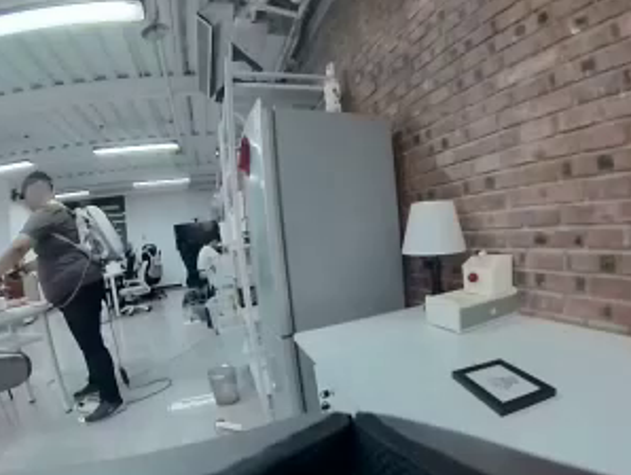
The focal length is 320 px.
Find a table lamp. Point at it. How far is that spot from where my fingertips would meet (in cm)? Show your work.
Where the fingertips would meet: at (334, 408), depth ≈ 10.7 cm
Table lamp: at (433, 236), depth ≈ 97.7 cm
Forward = object depth - fingertip depth = 97.7 - 10.7 = 87.0 cm
Right of the fingertips ≈ 25.0 cm
Down from the fingertips ≈ -11.7 cm
Total distance = √(forward² + right² + down²) = √(87.0² + 25.0² + (-11.7)²) = 91.3 cm
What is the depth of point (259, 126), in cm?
103.9
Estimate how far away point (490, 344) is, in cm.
70.0
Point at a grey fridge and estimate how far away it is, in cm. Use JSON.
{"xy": [320, 194], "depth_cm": 113.7}
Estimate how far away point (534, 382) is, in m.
0.483
